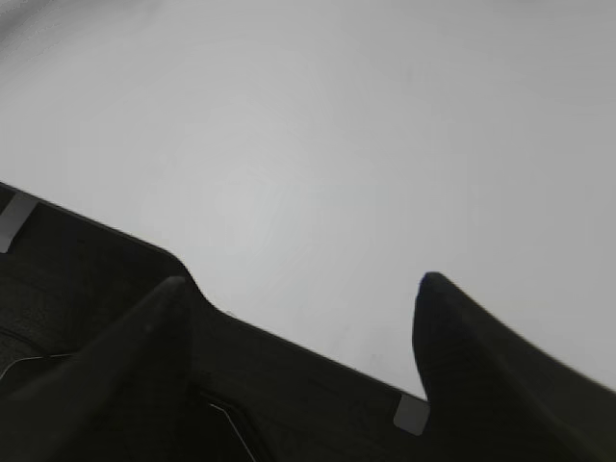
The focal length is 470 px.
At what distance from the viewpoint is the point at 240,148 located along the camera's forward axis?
35.6 cm

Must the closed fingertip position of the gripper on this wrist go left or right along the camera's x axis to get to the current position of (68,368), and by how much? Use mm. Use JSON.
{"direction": "left", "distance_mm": 39}

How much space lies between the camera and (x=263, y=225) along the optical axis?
33.2cm

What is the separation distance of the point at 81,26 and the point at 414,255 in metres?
0.33

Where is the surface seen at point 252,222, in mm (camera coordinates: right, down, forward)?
(-41, 7, 333)

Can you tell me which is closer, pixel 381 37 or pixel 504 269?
pixel 504 269

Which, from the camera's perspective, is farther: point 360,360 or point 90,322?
point 90,322

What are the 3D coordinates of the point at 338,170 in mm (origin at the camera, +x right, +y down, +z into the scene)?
(21, -31, 348)

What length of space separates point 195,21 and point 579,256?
349 millimetres

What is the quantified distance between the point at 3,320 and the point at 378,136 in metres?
0.98

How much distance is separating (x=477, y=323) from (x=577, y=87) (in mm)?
356

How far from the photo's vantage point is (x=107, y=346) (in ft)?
0.28

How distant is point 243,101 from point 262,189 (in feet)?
0.26

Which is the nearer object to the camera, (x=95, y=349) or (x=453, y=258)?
(x=95, y=349)

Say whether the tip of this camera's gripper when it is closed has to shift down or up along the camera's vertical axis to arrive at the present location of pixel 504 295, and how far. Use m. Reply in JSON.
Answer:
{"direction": "down", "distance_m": 0.029}

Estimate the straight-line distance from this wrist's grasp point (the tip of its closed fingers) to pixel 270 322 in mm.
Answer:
193

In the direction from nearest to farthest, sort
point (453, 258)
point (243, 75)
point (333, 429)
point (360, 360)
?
point (360, 360) → point (453, 258) → point (243, 75) → point (333, 429)

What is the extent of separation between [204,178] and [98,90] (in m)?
0.12

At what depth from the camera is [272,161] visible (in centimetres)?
35.2

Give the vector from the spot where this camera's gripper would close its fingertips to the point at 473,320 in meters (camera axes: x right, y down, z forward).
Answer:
(0.033, -0.004, -0.028)

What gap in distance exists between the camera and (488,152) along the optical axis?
0.35 m

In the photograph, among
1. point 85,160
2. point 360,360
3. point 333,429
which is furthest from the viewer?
point 333,429

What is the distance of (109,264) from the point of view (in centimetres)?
103.5

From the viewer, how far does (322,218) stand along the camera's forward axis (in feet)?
1.09

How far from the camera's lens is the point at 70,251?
1.05m

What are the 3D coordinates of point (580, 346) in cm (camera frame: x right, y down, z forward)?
(17.0, 8.4, 29.9)

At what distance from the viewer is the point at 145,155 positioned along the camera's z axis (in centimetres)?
35.5
